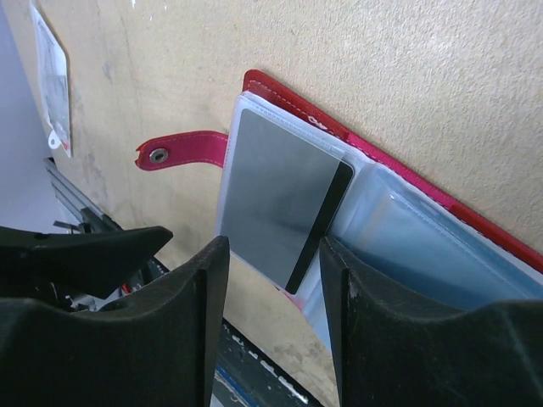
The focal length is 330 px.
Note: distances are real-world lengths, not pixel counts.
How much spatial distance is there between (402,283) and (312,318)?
0.06 metres

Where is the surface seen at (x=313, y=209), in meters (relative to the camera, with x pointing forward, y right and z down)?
(0.140, 0.015, 0.001)

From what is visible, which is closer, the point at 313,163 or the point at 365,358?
the point at 365,358

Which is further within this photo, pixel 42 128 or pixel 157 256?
pixel 42 128

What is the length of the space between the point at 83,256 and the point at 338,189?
0.603 ft

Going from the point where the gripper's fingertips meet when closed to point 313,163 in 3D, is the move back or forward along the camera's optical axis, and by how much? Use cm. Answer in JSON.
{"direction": "back", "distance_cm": 2.0}

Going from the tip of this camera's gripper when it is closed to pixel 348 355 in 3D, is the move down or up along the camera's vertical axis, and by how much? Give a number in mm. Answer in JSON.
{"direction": "down", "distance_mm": 25}

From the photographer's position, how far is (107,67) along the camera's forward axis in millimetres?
270

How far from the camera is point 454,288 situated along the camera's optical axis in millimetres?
106

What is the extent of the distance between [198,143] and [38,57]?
0.35m

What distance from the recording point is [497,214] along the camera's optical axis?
9.9 centimetres

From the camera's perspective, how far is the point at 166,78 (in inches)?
8.19

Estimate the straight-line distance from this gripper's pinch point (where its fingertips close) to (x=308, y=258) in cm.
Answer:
1.8

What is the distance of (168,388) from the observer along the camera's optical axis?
2.80 inches

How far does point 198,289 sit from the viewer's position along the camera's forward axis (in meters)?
0.09

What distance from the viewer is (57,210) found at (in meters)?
0.64

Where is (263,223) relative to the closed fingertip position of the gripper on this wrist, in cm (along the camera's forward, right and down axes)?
(1.4, -0.6, -0.8)

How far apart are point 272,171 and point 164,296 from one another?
78mm

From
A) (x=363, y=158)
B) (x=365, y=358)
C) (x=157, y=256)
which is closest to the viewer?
(x=365, y=358)

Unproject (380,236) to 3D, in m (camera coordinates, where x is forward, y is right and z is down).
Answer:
(0.120, 0.037, 0.010)

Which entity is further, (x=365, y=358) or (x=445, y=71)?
(x=445, y=71)

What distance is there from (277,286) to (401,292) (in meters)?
0.10

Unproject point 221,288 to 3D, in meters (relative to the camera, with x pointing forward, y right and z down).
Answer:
(0.120, -0.020, 0.029)

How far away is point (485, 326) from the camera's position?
0.04m

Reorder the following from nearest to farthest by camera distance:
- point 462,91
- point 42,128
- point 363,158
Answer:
point 462,91 → point 363,158 → point 42,128

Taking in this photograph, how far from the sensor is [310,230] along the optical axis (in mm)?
146

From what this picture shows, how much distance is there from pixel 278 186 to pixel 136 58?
160 mm
